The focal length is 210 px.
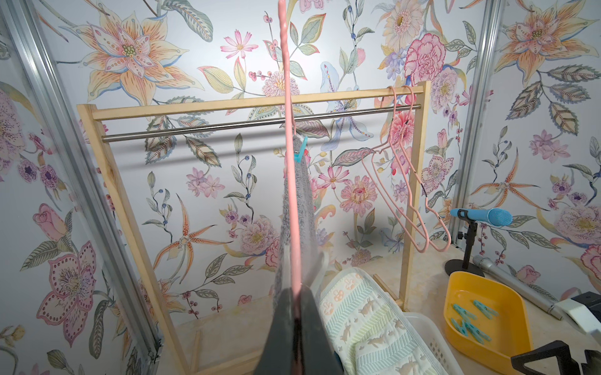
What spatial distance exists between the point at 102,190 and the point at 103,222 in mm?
71

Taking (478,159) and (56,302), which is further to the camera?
(478,159)

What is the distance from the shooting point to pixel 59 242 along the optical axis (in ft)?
1.299

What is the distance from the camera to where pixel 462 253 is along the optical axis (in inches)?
33.31

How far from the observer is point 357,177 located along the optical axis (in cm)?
72.0

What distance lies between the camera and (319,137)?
2.096 feet

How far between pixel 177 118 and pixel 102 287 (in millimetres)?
412

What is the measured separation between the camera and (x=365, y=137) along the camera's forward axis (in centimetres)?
68.9

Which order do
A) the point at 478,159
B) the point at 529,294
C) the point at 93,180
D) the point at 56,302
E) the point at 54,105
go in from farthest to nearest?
the point at 478,159 > the point at 529,294 > the point at 93,180 > the point at 54,105 > the point at 56,302

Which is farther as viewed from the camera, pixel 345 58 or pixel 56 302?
pixel 345 58

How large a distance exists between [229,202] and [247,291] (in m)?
0.307

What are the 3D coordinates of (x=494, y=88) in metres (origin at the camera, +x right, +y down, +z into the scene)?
(0.690, -0.310, 0.735)

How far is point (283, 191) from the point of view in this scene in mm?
649

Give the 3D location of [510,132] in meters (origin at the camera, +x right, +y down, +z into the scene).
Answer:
(0.723, -0.162, 0.715)

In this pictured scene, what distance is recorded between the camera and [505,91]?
27.90 inches

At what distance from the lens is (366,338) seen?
1.563 feet

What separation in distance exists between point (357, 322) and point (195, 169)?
535 mm
